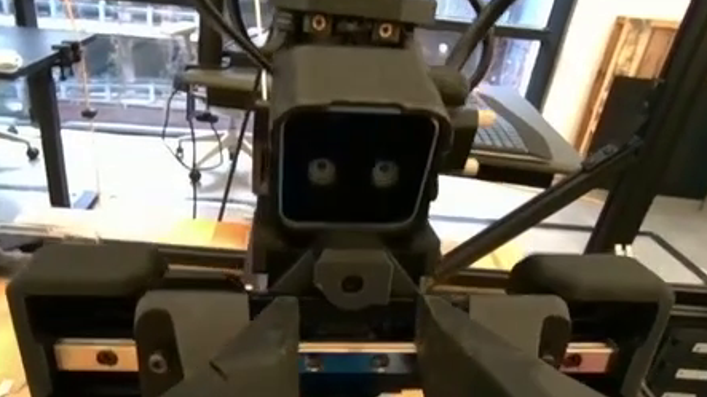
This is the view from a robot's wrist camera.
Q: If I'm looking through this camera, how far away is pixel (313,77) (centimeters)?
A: Approx. 15 cm
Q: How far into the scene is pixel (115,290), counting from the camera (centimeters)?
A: Approx. 13 cm
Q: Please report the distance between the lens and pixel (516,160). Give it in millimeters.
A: Approx. 1009 mm
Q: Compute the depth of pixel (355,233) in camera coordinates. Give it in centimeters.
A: Approx. 17 cm
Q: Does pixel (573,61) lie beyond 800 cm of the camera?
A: No
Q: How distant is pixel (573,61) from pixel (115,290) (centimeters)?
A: Approx. 397 cm
